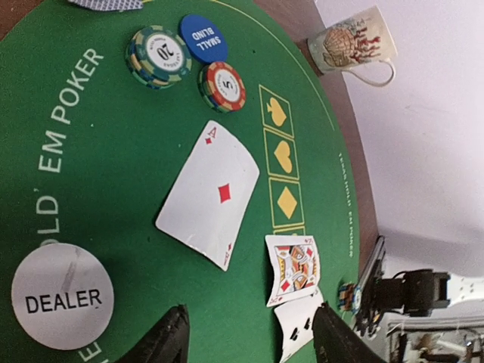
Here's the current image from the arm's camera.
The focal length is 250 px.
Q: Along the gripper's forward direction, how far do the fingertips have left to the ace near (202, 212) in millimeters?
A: 66
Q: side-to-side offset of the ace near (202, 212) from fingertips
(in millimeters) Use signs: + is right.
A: -30
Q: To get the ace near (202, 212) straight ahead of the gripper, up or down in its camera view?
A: up
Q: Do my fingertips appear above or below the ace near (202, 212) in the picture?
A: below
